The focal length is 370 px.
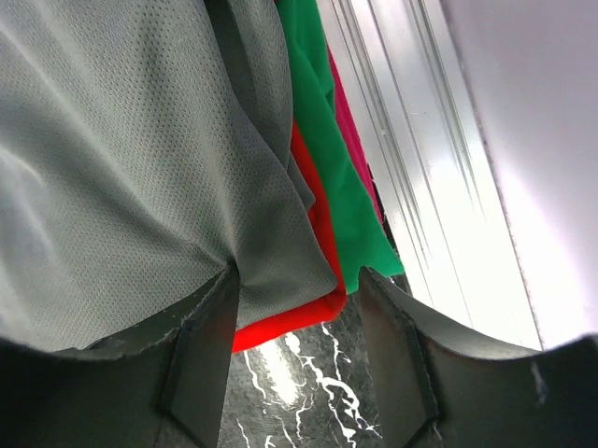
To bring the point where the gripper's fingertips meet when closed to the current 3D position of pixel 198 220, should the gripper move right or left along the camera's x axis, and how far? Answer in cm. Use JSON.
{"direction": "left", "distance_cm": 3.7}

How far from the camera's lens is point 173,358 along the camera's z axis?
74 millimetres

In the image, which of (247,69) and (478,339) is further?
(247,69)

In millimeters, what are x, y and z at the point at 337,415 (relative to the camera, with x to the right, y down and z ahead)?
(22, 121, 234)

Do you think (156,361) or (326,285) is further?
(326,285)

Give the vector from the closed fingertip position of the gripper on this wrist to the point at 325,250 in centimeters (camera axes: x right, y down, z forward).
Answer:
(1.2, -1.0, 0.8)

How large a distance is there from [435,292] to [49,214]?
200mm

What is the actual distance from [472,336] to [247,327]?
0.10 meters

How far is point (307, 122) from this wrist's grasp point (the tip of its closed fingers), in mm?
64

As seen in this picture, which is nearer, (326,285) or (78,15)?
(78,15)

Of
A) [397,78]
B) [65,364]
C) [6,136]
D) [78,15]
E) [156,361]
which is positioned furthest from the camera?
[397,78]

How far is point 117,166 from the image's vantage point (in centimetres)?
13.3

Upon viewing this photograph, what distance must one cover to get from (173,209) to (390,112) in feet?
0.45

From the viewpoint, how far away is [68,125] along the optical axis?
13.8 centimetres

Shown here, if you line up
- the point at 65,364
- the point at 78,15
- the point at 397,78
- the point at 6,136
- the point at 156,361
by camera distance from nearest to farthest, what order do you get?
the point at 65,364 < the point at 156,361 < the point at 78,15 < the point at 6,136 < the point at 397,78

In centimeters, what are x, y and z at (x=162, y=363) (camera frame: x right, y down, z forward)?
(-2.6, 2.5, 6.8)

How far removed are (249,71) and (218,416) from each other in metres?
0.12

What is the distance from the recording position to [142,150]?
0.410ft

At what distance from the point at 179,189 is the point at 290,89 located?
0.06 m

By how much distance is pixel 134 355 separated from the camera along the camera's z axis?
63 mm

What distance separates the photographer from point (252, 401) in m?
0.25

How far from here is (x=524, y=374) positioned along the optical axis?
0.04 meters

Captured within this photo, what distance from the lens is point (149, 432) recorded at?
0.07 m

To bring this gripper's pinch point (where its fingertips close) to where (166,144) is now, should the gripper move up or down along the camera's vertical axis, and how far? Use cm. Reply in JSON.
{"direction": "up", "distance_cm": 4.8}

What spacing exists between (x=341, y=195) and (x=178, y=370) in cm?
11.0

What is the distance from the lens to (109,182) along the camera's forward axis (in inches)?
5.56

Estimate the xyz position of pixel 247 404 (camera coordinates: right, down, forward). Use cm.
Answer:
(-3.8, 12.1, 24.8)
